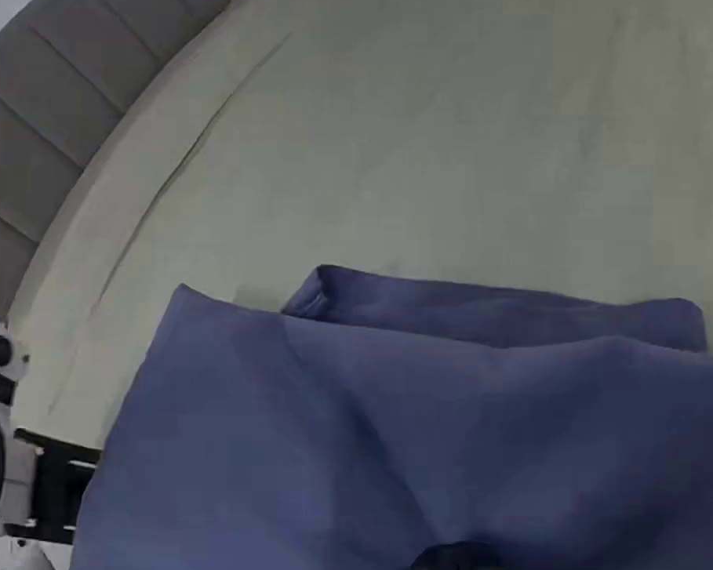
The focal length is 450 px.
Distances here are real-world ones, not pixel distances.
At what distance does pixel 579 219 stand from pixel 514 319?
0.048 meters

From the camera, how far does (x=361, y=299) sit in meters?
0.178

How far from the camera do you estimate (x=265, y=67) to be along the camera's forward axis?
43.1 cm

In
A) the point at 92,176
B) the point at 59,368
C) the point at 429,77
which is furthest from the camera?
the point at 92,176

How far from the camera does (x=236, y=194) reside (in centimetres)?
30.1

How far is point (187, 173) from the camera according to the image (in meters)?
0.381

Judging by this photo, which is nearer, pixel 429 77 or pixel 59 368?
pixel 429 77

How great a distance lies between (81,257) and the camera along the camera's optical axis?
0.484 m

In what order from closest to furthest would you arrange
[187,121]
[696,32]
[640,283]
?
[640,283] < [696,32] < [187,121]

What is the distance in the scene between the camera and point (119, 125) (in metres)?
0.803

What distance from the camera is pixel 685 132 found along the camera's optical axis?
14.4 centimetres

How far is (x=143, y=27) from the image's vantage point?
2.802 feet

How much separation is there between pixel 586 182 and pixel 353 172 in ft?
0.402

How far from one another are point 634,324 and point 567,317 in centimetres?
2.2

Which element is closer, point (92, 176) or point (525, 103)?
point (525, 103)

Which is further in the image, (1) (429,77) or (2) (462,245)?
(1) (429,77)

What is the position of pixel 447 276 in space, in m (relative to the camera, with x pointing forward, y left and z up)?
(0.168, -0.034, 0.004)

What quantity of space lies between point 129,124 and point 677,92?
2.685 ft

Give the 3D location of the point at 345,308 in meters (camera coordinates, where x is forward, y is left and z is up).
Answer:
(0.181, 0.005, -0.009)

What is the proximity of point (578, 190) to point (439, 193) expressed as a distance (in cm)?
6.1

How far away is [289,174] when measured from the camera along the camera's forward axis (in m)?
0.275

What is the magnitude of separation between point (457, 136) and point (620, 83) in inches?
3.31

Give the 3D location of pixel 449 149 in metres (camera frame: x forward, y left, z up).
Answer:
(0.208, -0.042, 0.066)
